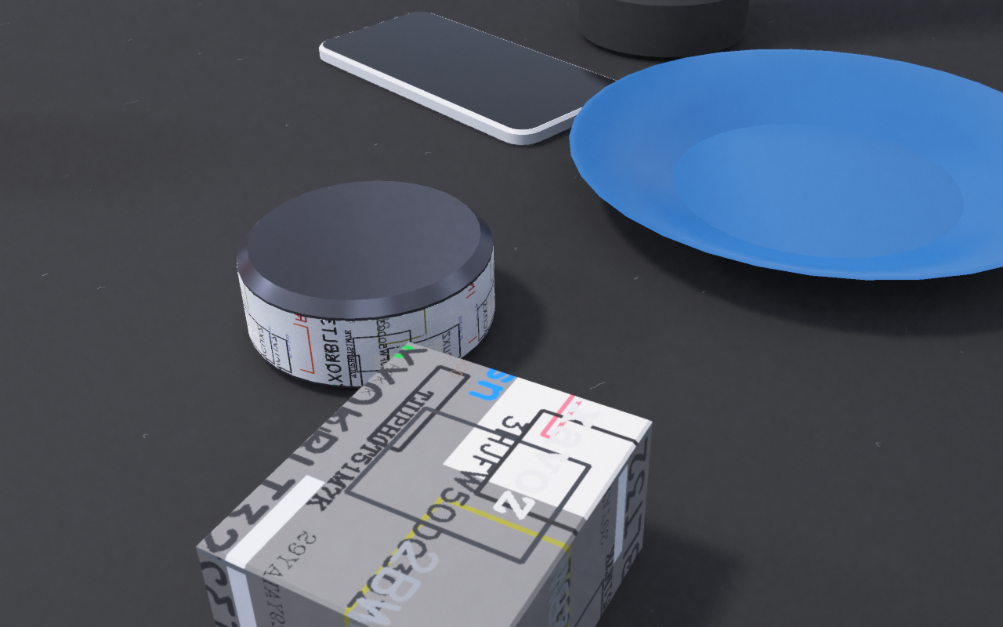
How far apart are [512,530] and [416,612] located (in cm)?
3.0

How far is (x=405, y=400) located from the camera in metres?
0.28

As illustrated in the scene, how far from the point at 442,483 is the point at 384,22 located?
0.41 metres

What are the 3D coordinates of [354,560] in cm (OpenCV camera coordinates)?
(-3.1, 5.2, 23.2)

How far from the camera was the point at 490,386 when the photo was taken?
0.916 feet

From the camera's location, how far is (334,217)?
37.3cm

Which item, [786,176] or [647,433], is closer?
[647,433]

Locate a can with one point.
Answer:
[365,280]

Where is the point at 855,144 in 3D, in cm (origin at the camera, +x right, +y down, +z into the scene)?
(15.6, -7.4, 48.2)

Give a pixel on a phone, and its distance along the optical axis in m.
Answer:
(468, 75), 0.542 m

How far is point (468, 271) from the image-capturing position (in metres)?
0.35

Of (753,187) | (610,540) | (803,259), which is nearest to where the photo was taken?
(610,540)

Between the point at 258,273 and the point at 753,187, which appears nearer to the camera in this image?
the point at 258,273

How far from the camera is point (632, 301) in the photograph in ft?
1.28

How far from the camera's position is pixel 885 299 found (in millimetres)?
390

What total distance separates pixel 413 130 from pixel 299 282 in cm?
18.7

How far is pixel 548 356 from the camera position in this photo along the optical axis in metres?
0.36

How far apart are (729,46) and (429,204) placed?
268 millimetres

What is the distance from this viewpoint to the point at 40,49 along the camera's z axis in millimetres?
602
